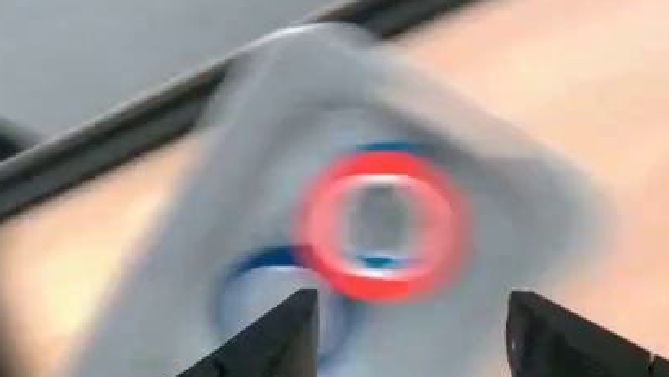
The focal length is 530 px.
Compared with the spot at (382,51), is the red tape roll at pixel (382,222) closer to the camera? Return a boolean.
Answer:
True
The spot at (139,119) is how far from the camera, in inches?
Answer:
10.6
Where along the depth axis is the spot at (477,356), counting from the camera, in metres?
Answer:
0.241
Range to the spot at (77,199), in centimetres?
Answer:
27.5
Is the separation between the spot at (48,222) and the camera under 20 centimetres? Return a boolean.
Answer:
False
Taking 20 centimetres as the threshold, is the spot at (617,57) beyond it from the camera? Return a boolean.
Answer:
True
